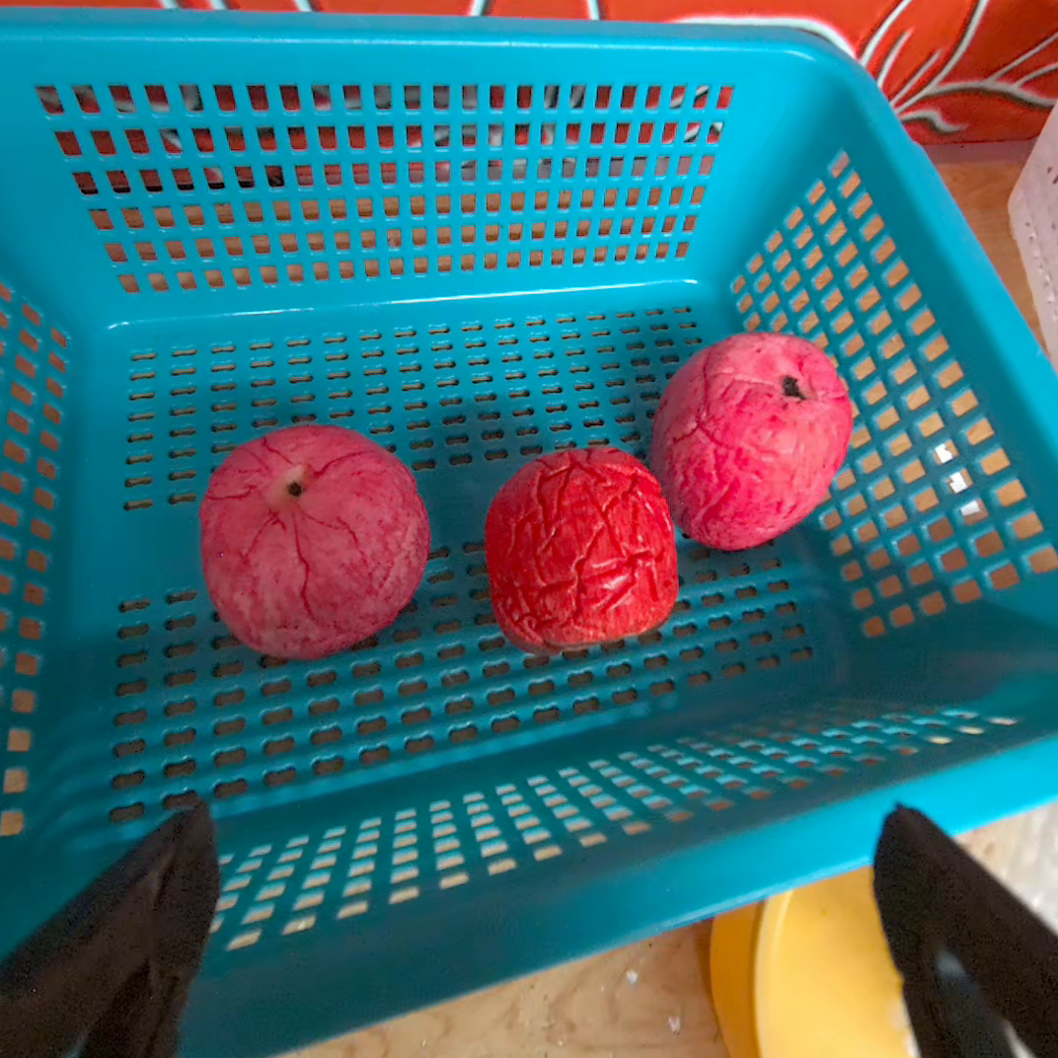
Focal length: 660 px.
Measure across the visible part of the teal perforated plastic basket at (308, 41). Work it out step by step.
Actual span ≈ 26.2 cm
Opposite edges: (395, 18), (395, 1015)
Span in the image = 1015 − 18 = 997 px
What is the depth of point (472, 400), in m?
0.29
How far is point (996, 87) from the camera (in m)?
0.43
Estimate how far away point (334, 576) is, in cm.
19.3
